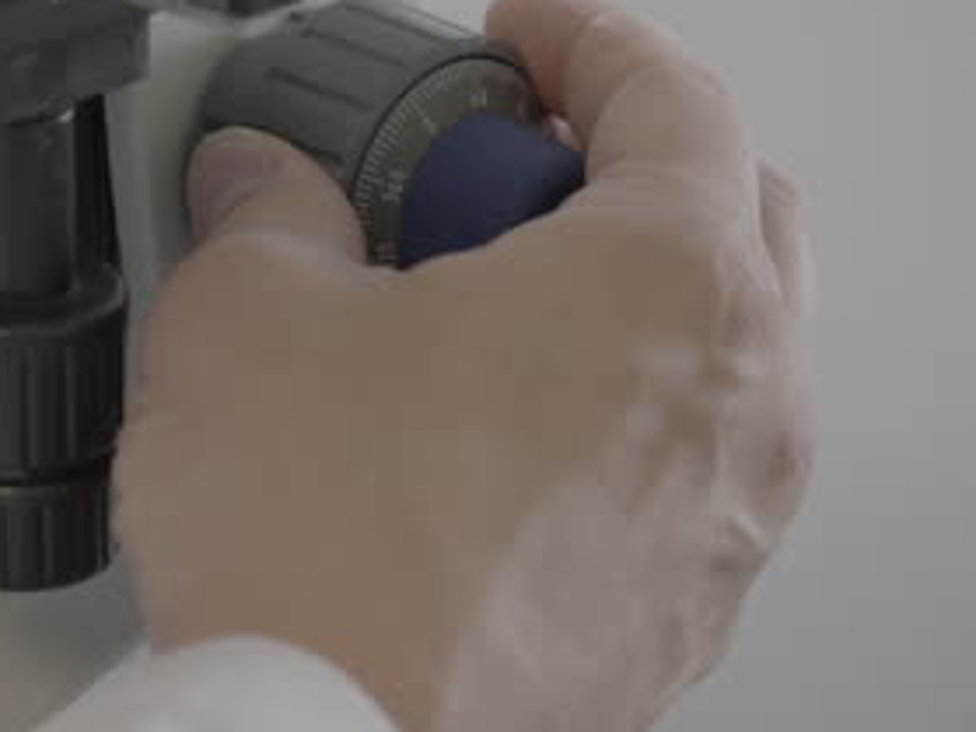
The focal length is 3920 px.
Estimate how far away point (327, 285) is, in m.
0.518
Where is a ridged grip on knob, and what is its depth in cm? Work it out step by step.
Location: (404, 124)
Edge pixels: (239, 47), (564, 197)
Size in the image = √((564 − 239)² + (197 − 47)²) = 358 px
Real size ≈ 5.0 cm
Distance from the camera = focal length × real size / size in the image = 3920 × 5.0 / 358 = 54.7 cm
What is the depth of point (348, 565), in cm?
50.6
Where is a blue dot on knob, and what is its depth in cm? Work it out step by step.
Location: (484, 187)
Edge pixels: (404, 229), (561, 145)
Size in the image = √((561 − 404)² + (229 − 145)²) = 178 px
Real size ≈ 2.5 cm
Distance from the camera = focal length × real size / size in the image = 3920 × 2.5 / 178 = 55.1 cm
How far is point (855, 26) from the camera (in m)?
0.664
